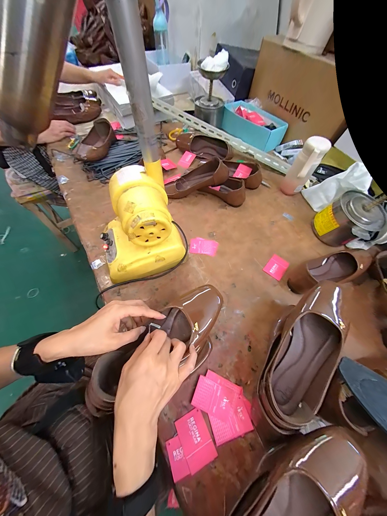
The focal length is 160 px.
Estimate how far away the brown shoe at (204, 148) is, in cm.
70.0
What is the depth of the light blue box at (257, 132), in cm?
76.7
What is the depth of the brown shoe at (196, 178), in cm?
57.2
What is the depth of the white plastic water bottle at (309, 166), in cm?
55.8
